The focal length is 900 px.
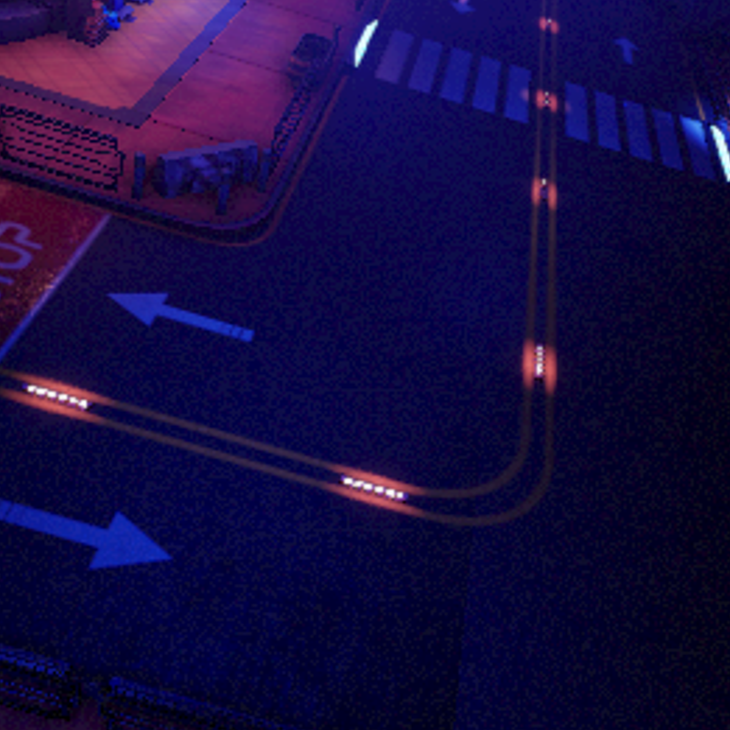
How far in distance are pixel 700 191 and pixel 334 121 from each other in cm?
1152

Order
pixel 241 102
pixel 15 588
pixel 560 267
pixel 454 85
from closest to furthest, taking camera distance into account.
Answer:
pixel 15 588, pixel 560 267, pixel 241 102, pixel 454 85

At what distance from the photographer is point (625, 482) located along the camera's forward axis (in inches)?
668

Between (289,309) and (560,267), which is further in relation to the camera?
(560,267)

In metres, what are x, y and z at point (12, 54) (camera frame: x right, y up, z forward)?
(-9.17, 7.99, 23.62)

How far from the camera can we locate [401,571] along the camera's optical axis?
14.1 m

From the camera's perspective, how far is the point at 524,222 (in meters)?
23.8

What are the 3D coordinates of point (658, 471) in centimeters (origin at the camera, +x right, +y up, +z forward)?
(573, -212, 1744)

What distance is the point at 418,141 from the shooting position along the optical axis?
2589 centimetres

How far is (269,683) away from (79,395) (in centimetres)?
619

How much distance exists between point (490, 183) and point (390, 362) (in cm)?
904

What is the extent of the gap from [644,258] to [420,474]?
11236 mm

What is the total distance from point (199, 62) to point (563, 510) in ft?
56.0

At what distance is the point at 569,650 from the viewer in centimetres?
1371

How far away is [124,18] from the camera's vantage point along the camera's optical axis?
26696mm

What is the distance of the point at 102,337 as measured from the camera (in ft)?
54.4

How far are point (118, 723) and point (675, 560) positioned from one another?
32.3 feet

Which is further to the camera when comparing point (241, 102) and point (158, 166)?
point (241, 102)

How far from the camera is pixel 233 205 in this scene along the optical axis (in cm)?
2068

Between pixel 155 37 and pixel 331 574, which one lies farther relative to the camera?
pixel 155 37

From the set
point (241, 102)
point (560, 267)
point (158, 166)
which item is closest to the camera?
point (158, 166)

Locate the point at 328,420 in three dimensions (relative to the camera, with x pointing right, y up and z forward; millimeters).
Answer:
(-675, -1063, 16321)

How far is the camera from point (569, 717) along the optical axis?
12.8 meters
